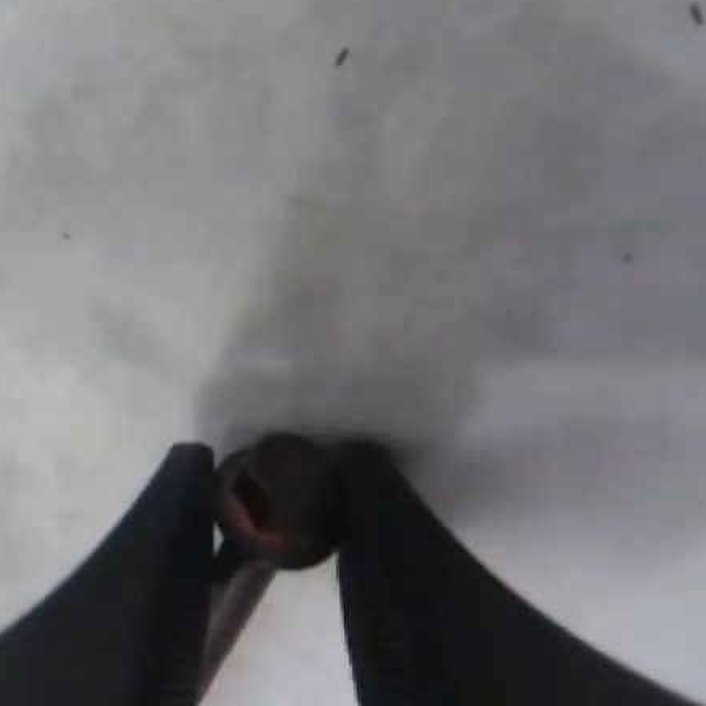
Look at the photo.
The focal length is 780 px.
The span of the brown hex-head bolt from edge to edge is 0.017 meters.
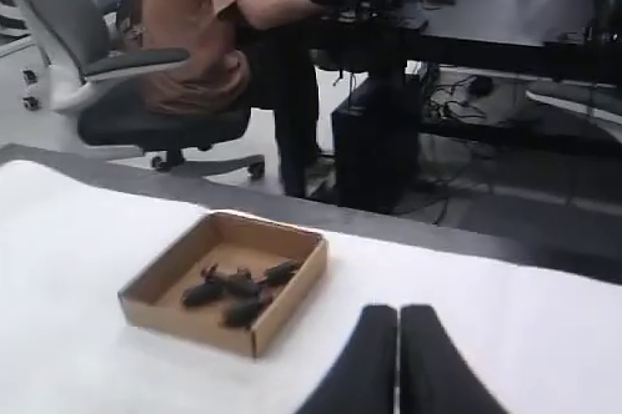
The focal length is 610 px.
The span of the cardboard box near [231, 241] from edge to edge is 0.160 meters.
